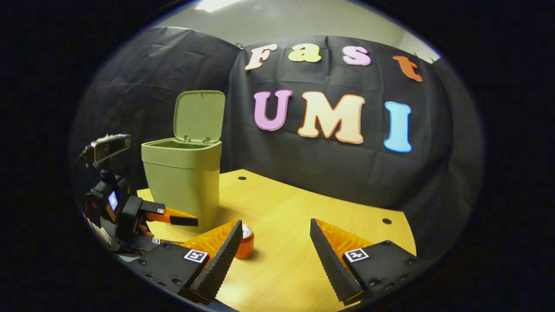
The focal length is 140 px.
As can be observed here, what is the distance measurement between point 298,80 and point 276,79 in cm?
16.9

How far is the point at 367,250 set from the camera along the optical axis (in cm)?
6.4

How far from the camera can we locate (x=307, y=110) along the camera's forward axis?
0.709m

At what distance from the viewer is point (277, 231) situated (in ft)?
1.389

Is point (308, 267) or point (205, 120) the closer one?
point (308, 267)

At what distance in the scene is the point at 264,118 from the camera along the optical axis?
2.872ft

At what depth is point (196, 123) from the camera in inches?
15.06

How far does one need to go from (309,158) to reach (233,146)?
0.649 metres

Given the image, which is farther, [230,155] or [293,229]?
[230,155]

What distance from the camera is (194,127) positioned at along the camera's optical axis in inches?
15.13

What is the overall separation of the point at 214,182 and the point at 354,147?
627 mm

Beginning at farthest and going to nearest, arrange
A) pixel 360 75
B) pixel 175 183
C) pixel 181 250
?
1. pixel 360 75
2. pixel 175 183
3. pixel 181 250

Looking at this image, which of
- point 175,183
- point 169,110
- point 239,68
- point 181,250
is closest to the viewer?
point 181,250

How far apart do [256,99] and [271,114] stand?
7.99 inches

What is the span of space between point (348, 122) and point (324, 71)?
39.6 centimetres

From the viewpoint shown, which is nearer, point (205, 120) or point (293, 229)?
point (205, 120)

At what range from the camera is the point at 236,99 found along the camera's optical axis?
1.014 metres

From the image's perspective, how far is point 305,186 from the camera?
31.61 inches

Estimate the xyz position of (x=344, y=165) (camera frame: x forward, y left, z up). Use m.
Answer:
(0.653, -0.346, 0.027)

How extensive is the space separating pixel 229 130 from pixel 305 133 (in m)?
0.679

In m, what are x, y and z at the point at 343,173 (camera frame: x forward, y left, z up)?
(0.664, -0.344, -0.017)

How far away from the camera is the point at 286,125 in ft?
2.611

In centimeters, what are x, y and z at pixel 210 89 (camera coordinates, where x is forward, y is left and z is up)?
(95.7, 56.2, 78.7)
